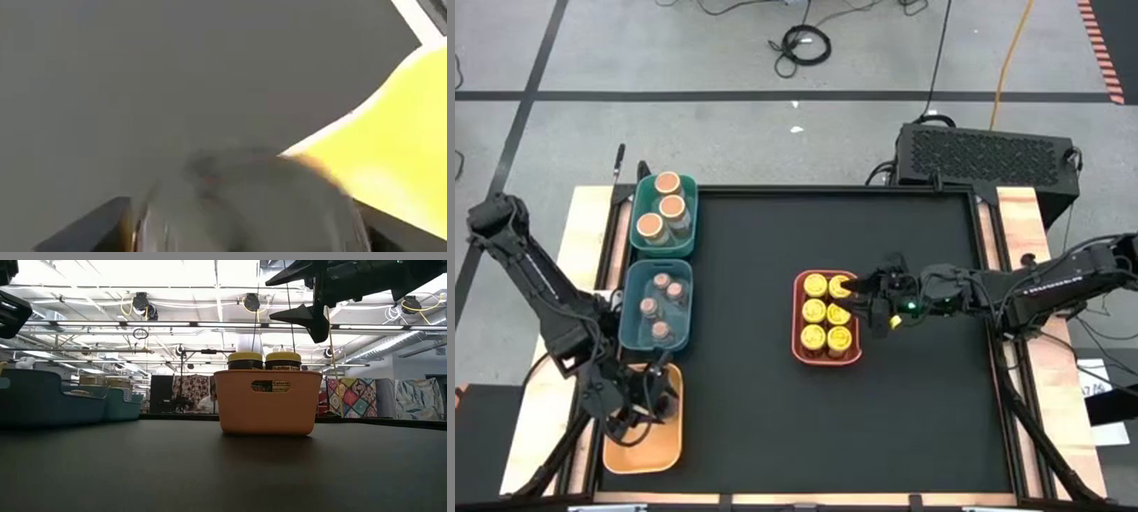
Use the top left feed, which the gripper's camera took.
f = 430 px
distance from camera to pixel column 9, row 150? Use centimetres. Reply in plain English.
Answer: The z-distance from the camera to pixel column 9, row 150 is 18.6 cm.
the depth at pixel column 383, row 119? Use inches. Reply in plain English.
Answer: The distance from the camera to pixel column 383, row 119 is 6.4 in.
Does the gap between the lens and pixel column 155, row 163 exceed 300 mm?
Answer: No.
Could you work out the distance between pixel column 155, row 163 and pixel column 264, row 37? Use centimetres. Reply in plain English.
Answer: From pixel column 155, row 163 to pixel column 264, row 37 it is 8.9 cm.
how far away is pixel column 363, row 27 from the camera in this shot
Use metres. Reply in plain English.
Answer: In this image, the depth of pixel column 363, row 27 is roughly 0.241 m.
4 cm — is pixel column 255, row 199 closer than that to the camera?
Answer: No.
